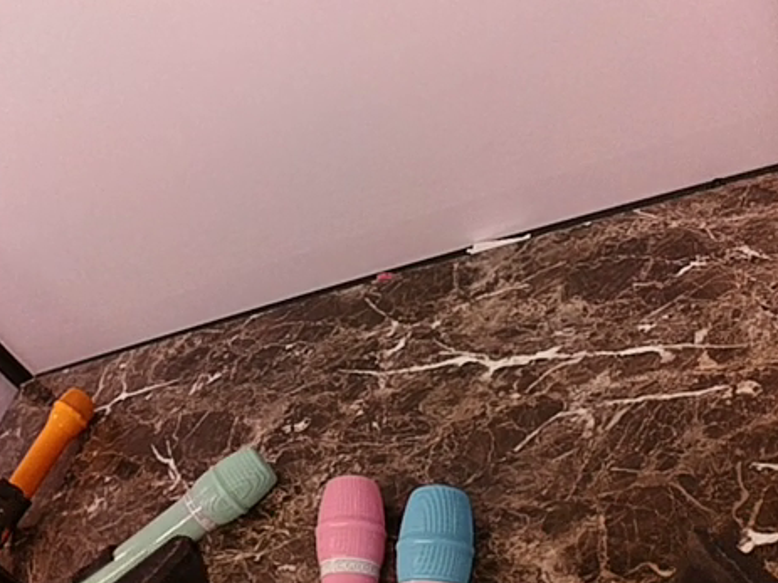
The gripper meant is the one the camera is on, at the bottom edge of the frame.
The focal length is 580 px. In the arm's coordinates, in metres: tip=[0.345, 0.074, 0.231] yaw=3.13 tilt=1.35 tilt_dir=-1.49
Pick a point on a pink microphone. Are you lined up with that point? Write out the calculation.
Pink microphone: at (352, 533)
Going straight down, the gripper lands: below the picture
Gap right in the picture ≈ -0.132 m
Gap up in the picture ≈ 0.115 m
Picture right, in the arm's axes = (cos(yaw), sin(yaw)) = (cos(3.13), sin(3.13)) = (-1.000, 0.012)
Picture up, in the arm's axes = (-sin(yaw), cos(yaw)) = (-0.012, -1.000)
Move = gap right × picture right + gap up × picture up = -0.132 × (-1.000, 0.012) + 0.115 × (-0.012, -1.000) = (0.131, -0.117) m
Goal = tip + move = (0.345, 0.074) + (0.131, -0.117) = (0.476, -0.043) m
Distance to move = √(0.131² + (-0.117)²) = 0.176 m
Lined up (within 0.02 m)? 0.176 ≥ 0.02, so no
